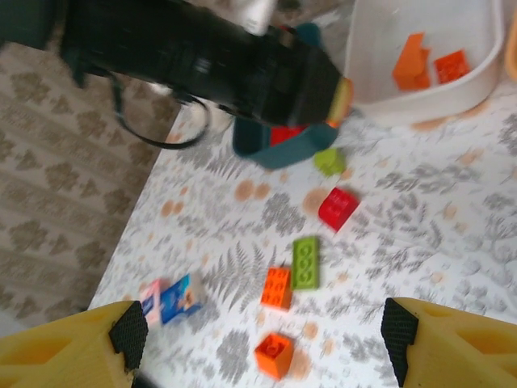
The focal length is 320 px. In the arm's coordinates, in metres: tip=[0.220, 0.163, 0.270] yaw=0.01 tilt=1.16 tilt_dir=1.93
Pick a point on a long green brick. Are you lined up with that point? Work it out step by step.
Long green brick: pixel (306, 263)
Where the gripper would land, going straight down: (455, 371)
Offset right in the picture ≈ -0.125 m
Offset up in the picture ≈ 0.124 m
Picture right, in the arm's axes = (cos(yaw), sin(yaw)) = (cos(0.01), sin(0.01)) = (1.000, 0.010)
Picture up, in the arm's axes = (-sin(yaw), cos(yaw)) = (-0.010, 1.000)
Move = offset right × picture right + offset up × picture up = -0.125 × (1.000, 0.010) + 0.124 × (-0.010, 1.000) = (-0.126, 0.123) m
New position = tip + move = (0.220, 0.163) + (-0.126, 0.123) = (0.094, 0.286) m
Length of the move = √((-0.126)² + 0.123²) = 0.176 m
Lined up (within 0.02 m)? 0.176 ≥ 0.02, so no
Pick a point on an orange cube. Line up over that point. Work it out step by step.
Orange cube: pixel (273, 354)
Where the gripper would land, going straight down: (455, 371)
Offset right in the picture ≈ -0.169 m
Offset up in the picture ≈ 0.026 m
Picture right, in the arm's axes = (cos(yaw), sin(yaw)) = (cos(0.01), sin(0.01)) = (1.000, 0.010)
Picture up, in the arm's axes = (-sin(yaw), cos(yaw)) = (-0.010, 1.000)
Move = offset right × picture right + offset up × picture up = -0.169 × (1.000, 0.010) + 0.026 × (-0.010, 1.000) = (-0.169, 0.024) m
New position = tip + move = (0.220, 0.163) + (-0.169, 0.024) = (0.051, 0.187) m
Length of the move = √((-0.169)² + 0.024²) = 0.171 m
Lined up before moving (within 0.02 m)? 0.171 ≥ 0.02, so no
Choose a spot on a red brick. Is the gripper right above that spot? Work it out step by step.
Red brick: pixel (338, 208)
Where the gripper would land, going straight down: (455, 371)
Offset right in the picture ≈ -0.067 m
Offset up in the picture ≈ 0.175 m
Picture right, in the arm's axes = (cos(yaw), sin(yaw)) = (cos(0.01), sin(0.01)) = (1.000, 0.010)
Picture up, in the arm's axes = (-sin(yaw), cos(yaw)) = (-0.010, 1.000)
Move = offset right × picture right + offset up × picture up = -0.067 × (1.000, 0.010) + 0.175 × (-0.010, 1.000) = (-0.069, 0.174) m
New position = tip + move = (0.220, 0.163) + (-0.069, 0.174) = (0.151, 0.337) m
Length of the move = √((-0.069)² + 0.174²) = 0.187 m
Lined up (within 0.02 m)? 0.187 ≥ 0.02, so no
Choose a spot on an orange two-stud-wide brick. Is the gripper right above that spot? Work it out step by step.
Orange two-stud-wide brick: pixel (276, 288)
Where the gripper would land, going straight down: (455, 371)
Offset right in the picture ≈ -0.162 m
Offset up in the picture ≈ 0.099 m
Picture right, in the arm's axes = (cos(yaw), sin(yaw)) = (cos(0.01), sin(0.01)) = (1.000, 0.010)
Picture up, in the arm's axes = (-sin(yaw), cos(yaw)) = (-0.010, 1.000)
Move = offset right × picture right + offset up × picture up = -0.162 × (1.000, 0.010) + 0.099 × (-0.010, 1.000) = (-0.163, 0.097) m
New position = tip + move = (0.220, 0.163) + (-0.163, 0.097) = (0.057, 0.260) m
Length of the move = √((-0.163)² + 0.097²) = 0.190 m
Lined up (within 0.02 m)? 0.190 ≥ 0.02, so no
